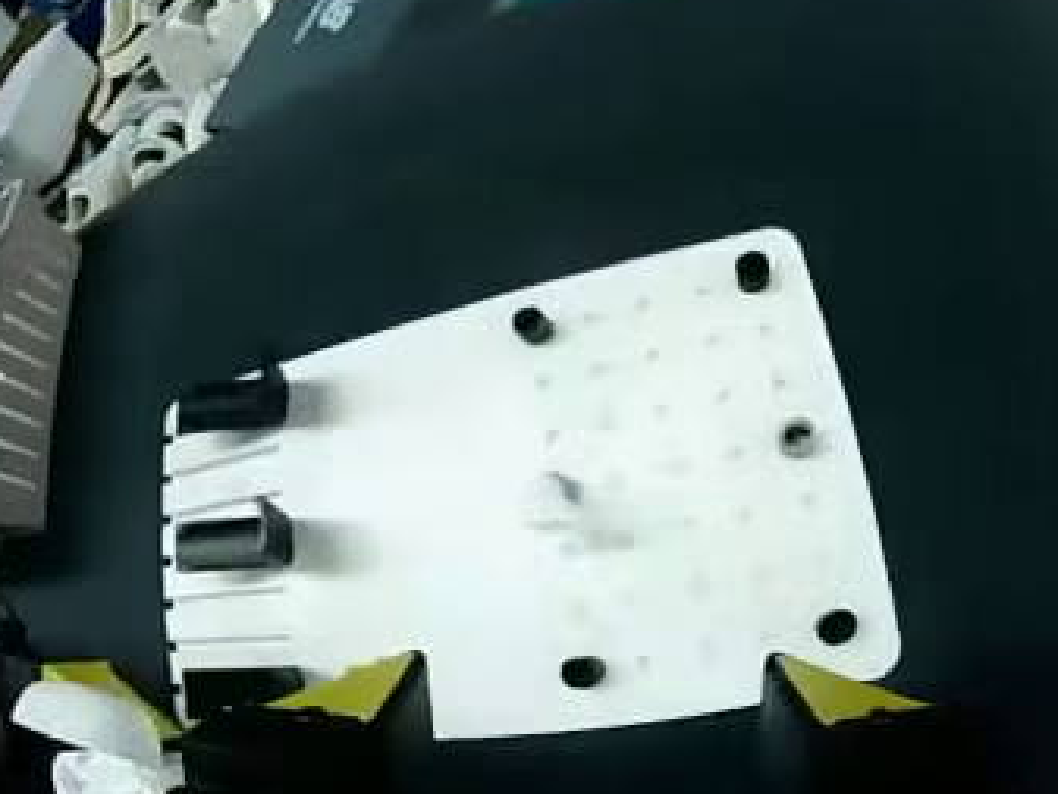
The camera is 21.9 cm above the table.
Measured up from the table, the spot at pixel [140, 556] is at 0.0 cm.
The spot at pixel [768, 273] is 1.5 cm above the table.
